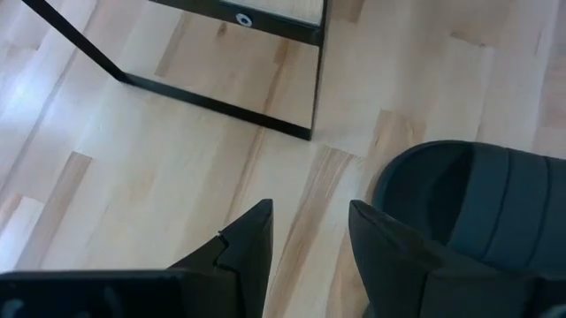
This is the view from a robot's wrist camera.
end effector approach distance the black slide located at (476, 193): 8.0 centimetres.
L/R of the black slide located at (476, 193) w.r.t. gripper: Right.
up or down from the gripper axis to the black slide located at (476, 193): Down.
